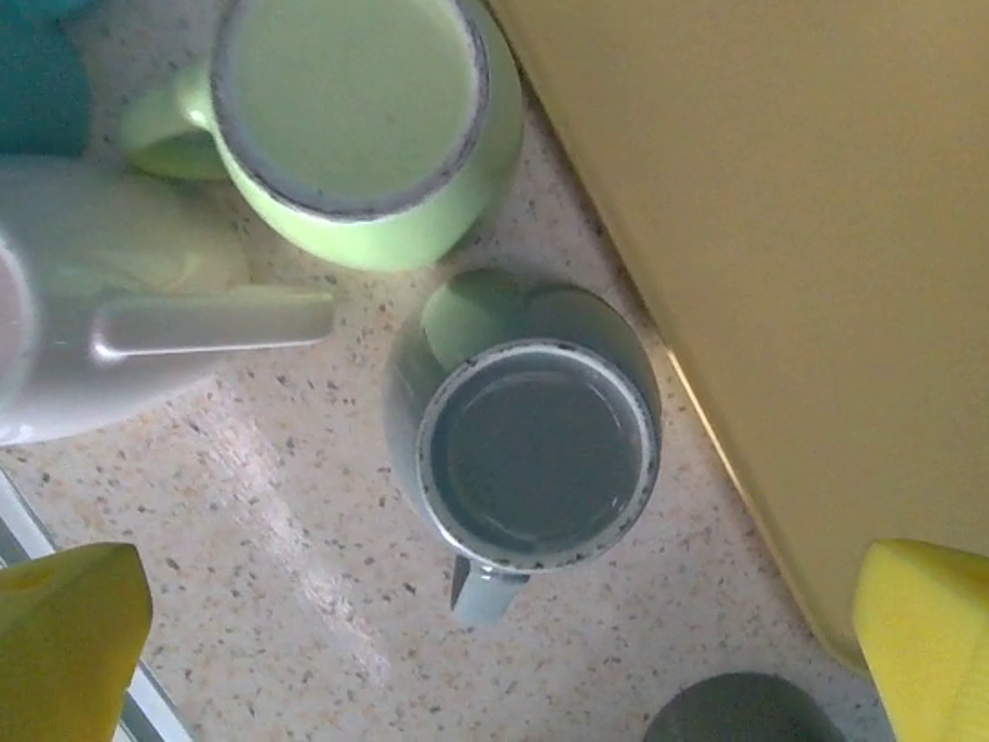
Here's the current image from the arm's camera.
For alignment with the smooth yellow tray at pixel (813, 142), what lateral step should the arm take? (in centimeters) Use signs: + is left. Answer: -11.2
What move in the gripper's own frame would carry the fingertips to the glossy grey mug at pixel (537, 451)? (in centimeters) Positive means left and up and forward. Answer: [-0.9, -2.3, +5.7]
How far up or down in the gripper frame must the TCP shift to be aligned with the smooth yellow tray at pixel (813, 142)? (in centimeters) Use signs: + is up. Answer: +1.6
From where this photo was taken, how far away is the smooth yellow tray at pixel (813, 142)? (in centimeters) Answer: 24.8
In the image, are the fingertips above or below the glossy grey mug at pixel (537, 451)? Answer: below
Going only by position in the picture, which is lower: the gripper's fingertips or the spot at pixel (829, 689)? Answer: the spot at pixel (829, 689)
